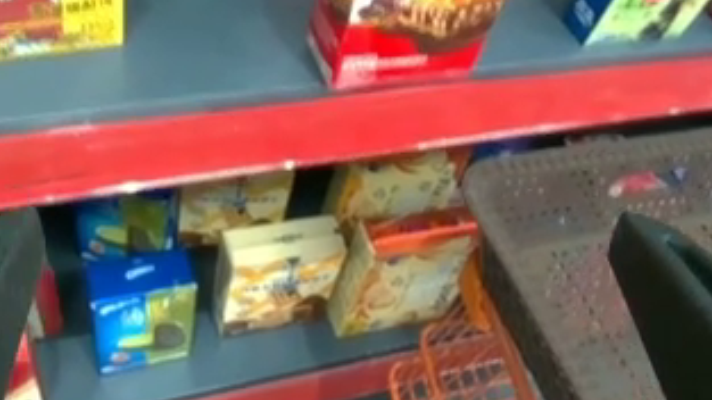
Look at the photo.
Along the camera's viewing axis, the spot at pixel (553, 101) is 52.9 centimetres out.
The camera's distance to the spot at pixel (158, 396) comes out to 74.5 centimetres.
The spot at pixel (610, 378) has a depth from the camera of 54.8 centimetres.
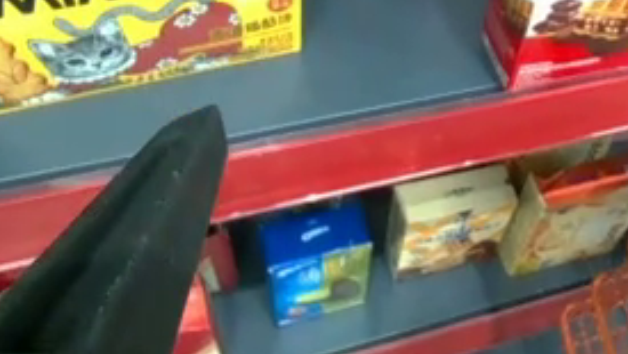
Along the camera's viewing axis, the spot at pixel (140, 325) is 9.6 centimetres out.
The camera's distance to the spot at pixel (76, 7) comes out to 38.1 centimetres.
The spot at pixel (327, 293) has a depth from the camera of 78.4 centimetres.
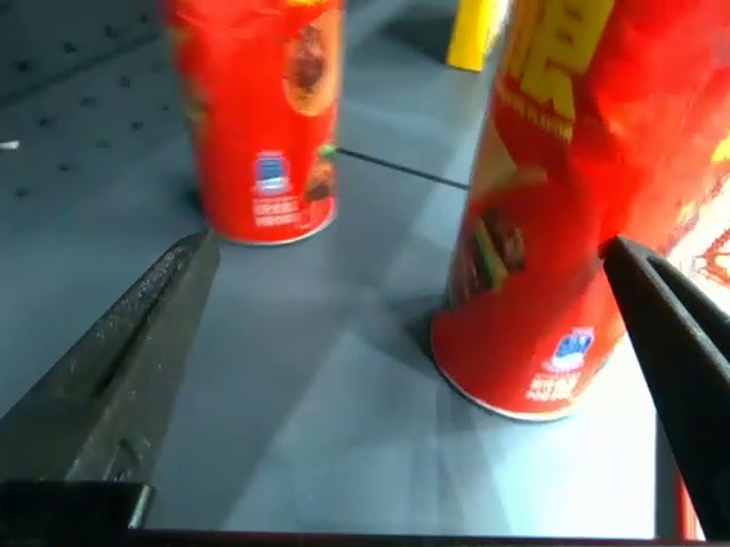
Along the camera's viewing axis, the back can near (257, 123) is 19.8 centimetres out.
The camera's distance to the spot at pixel (128, 455) comes out to 8.2 centimetres.
The spot at pixel (117, 464) has a depth from the camera of 7.8 centimetres.
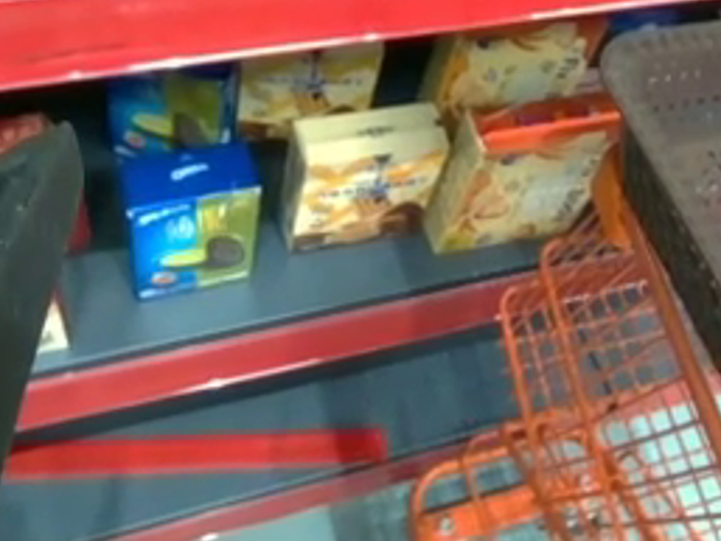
Along the camera's viewing axis, the spot at pixel (1, 393) is 9.7 centimetres out.
The camera's distance to the spot at pixel (694, 194) comes out to 44.9 centimetres.
The spot at pixel (51, 382) has a depth from the camera of 73.5 centimetres.
